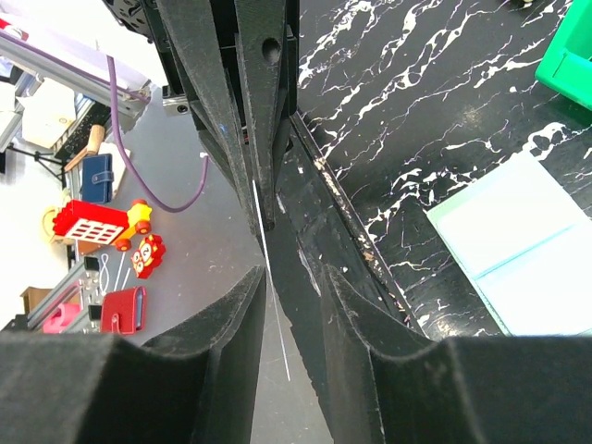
1. Report the depth value at the point at [211, 184]. Tell me briefly.
The camera depth at the point at [211, 184] is 57.9 centimeters.
2. What's the straight distance from the point at [361, 80] over to the point at [56, 293]? Use a full sentence.
The Euclidean distance from the point at [361, 80] to the point at [56, 293] measures 76.1 centimeters.
3. Give the depth of the point at [56, 293] relative to the camera. Use a full sentence.
The estimated depth of the point at [56, 293] from the camera is 78.1 centimeters.
4. How far from the camera would you say the point at [501, 53] is? Tell me briefly.
The depth of the point at [501, 53] is 35.9 centimeters.
5. For the point at [368, 117] and the point at [222, 17], whose distance to the camera is larger? Use a full sentence.
For the point at [368, 117] versus the point at [222, 17], the deeper object is the point at [368, 117].
6. How much is the distance from the point at [313, 348] to the point at [368, 117]? Use a full sentence.
The point at [313, 348] and the point at [368, 117] are 27.8 centimeters apart.
7. In this picture, how far from the camera is the point at [361, 80]? Use a full sentence.
The distance between the lens and the point at [361, 80] is 45.3 centimeters.
8. How distant is the point at [211, 184] from the point at [501, 53]? Reply in plain English.
Straight-line distance, the point at [501, 53] to the point at [211, 184]: 42.0 centimeters.
